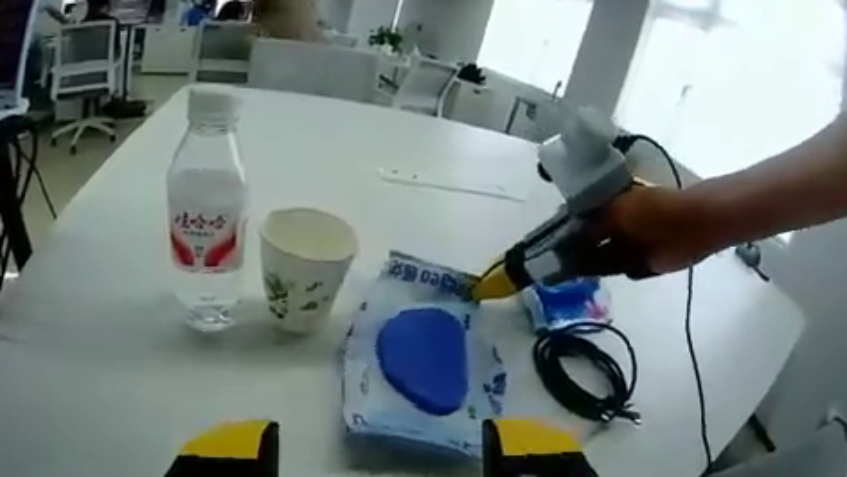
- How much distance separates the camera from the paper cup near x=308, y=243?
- 28.6 cm.
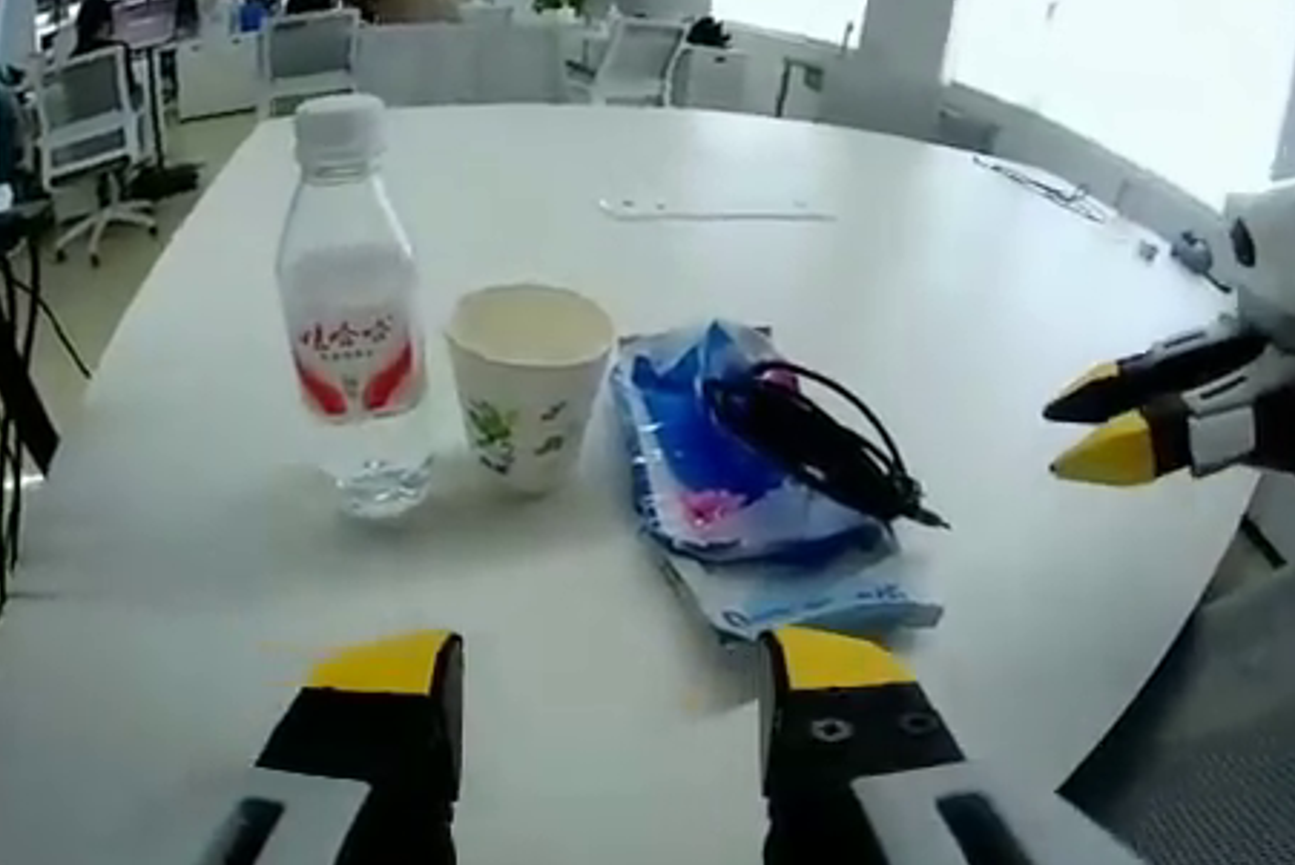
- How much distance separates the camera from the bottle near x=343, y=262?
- 18.8 cm.
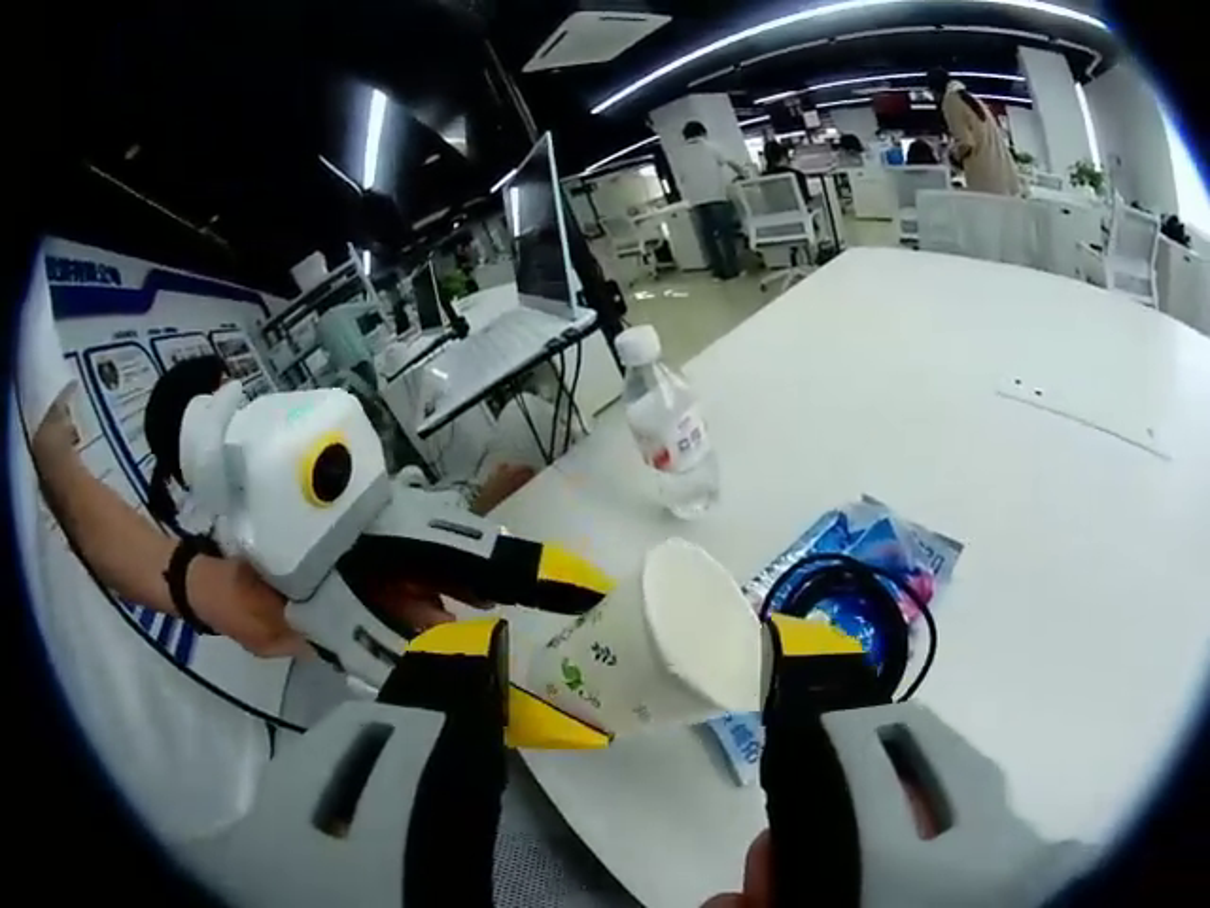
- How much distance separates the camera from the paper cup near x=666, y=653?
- 9.6 cm.
